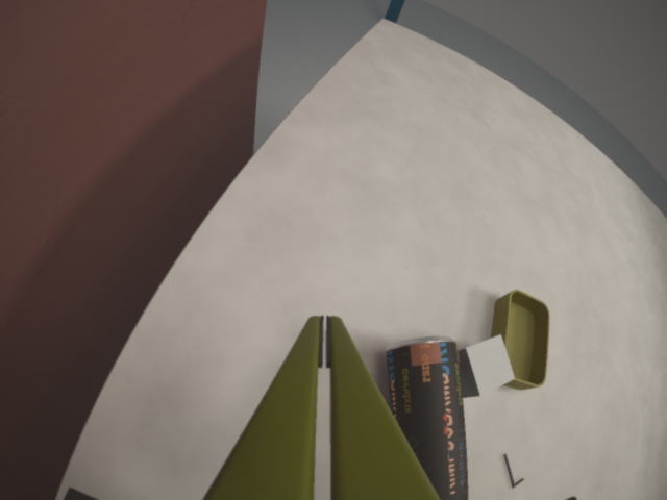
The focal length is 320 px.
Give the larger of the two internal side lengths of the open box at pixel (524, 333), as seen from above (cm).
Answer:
8.4
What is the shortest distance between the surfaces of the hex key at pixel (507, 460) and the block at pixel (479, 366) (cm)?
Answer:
7.1
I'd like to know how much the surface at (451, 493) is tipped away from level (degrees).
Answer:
2
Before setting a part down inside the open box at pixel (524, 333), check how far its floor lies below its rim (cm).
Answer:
2.2
